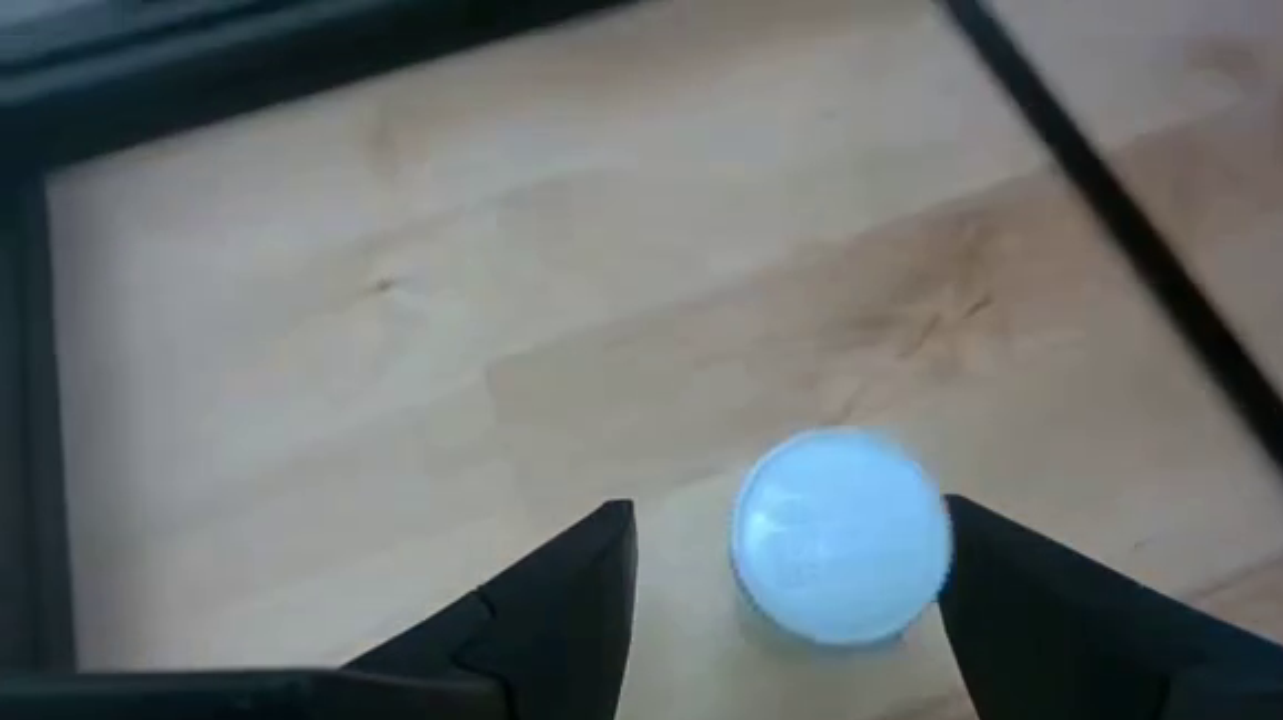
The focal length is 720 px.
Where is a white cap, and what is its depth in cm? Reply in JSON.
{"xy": [845, 546], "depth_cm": 8.1}
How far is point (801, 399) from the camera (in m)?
0.157
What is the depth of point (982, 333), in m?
0.162
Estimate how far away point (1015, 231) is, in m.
0.172
